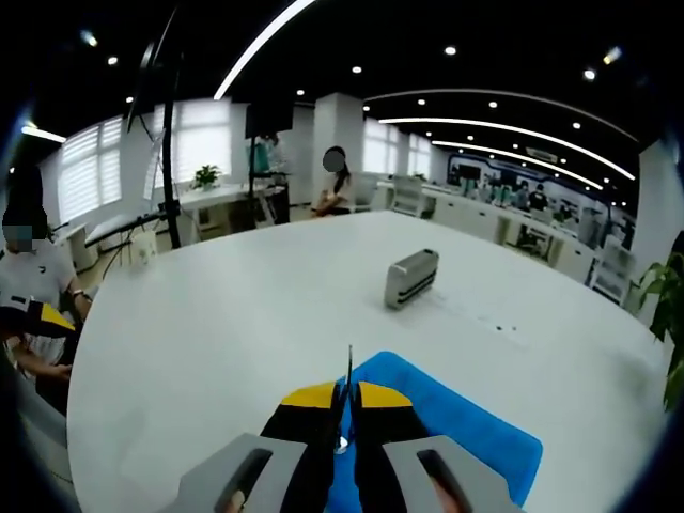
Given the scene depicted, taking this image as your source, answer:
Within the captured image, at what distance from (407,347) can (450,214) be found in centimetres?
249.8

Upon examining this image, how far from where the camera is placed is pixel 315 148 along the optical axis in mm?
3913

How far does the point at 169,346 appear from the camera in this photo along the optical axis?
8.37 inches

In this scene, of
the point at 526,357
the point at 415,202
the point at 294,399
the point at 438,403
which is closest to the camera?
the point at 294,399

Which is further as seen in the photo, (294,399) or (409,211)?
(409,211)

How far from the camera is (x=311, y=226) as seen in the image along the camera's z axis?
71.9 centimetres

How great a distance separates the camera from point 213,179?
99.52 inches

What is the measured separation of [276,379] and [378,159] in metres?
6.003

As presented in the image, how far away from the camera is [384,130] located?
5040 millimetres

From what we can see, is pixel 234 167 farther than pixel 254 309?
Yes

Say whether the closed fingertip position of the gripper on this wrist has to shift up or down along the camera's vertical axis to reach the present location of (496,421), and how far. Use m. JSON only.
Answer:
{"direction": "down", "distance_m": 0.047}

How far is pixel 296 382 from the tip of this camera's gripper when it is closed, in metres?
0.105

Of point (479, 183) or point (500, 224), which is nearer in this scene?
point (500, 224)

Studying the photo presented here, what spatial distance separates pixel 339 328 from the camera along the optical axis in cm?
28.5

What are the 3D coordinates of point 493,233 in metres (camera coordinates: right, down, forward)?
(1.581, -0.422, 2.012)

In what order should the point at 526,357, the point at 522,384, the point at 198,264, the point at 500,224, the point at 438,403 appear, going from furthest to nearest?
the point at 500,224
the point at 198,264
the point at 526,357
the point at 522,384
the point at 438,403

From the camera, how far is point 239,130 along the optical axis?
3.500m

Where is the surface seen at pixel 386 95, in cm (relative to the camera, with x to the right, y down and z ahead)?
(78.3, -333.5, 323.6)

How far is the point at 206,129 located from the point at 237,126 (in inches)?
25.50

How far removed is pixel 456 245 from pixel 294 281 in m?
0.520

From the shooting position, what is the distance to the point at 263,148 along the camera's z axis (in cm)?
147.4

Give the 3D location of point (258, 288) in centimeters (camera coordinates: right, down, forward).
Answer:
(-14.5, 2.5, 36.0)

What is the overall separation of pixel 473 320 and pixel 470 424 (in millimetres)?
213

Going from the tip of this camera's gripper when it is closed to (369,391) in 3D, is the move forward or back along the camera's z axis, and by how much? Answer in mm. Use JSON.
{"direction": "back", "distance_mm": 32}

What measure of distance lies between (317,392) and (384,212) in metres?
1.014

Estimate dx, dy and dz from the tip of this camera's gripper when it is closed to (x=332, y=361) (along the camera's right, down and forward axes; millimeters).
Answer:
(-17, 35, 108)

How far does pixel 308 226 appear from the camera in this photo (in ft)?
2.352
